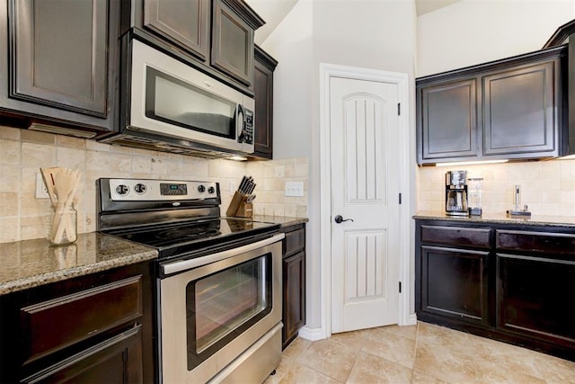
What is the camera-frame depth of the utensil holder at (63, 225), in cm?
106.8
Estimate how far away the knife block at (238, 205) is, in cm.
209.8
